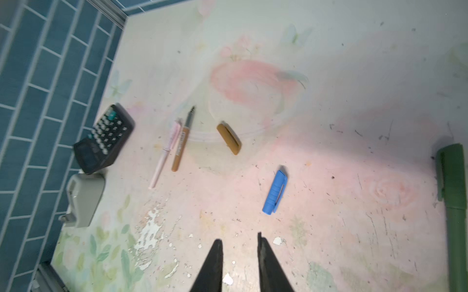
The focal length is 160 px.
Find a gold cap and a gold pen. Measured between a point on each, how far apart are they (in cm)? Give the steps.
Gold cap: pixel (228, 138), depth ≈ 26.8 cm
Gold pen: pixel (182, 144), depth ≈ 31.4 cm
Offset across the image ≈ 9.1 cm
Depth offset = 31.4 - 26.8 = 4.6 cm
Straight-line distance = √(offset across the image² + depth offset²) = √(9.1² + 4.6²) = 10.2 cm
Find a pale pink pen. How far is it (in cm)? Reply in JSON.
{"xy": [166, 154], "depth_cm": 33.0}
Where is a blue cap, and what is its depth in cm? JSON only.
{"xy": [275, 192], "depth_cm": 22.3}
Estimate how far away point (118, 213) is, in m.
0.37
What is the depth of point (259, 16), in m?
0.30
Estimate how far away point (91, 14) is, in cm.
47.4
